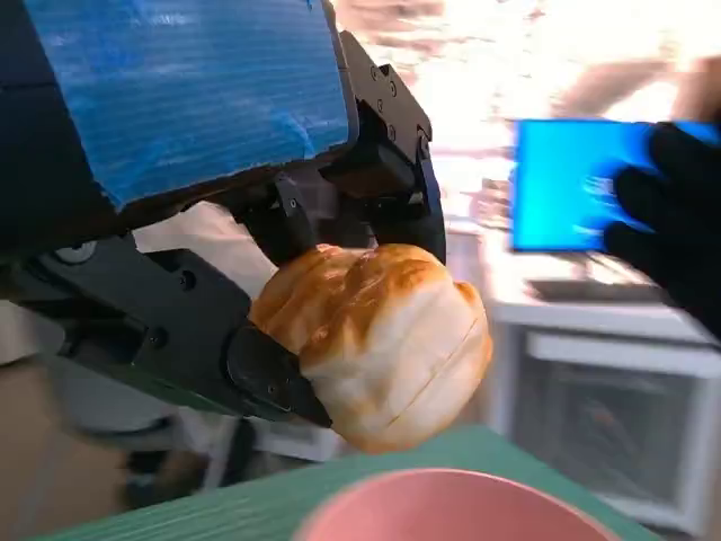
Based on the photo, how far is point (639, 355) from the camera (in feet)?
3.10

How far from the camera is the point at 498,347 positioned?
1044mm

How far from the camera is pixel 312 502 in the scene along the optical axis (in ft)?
1.38

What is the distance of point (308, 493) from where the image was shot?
0.43 m

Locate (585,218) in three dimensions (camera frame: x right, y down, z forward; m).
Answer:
(0.501, -0.122, 0.973)

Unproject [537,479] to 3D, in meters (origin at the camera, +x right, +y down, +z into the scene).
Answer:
(0.192, 0.222, 0.471)

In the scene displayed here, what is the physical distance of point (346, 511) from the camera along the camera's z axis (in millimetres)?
264

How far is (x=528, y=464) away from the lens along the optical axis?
499mm

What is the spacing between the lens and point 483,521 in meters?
0.30

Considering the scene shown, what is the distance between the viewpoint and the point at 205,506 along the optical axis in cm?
40.8

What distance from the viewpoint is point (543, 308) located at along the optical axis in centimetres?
95.0

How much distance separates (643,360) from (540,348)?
21.2cm

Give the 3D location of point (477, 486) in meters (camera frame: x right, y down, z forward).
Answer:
(0.083, 0.149, 0.308)
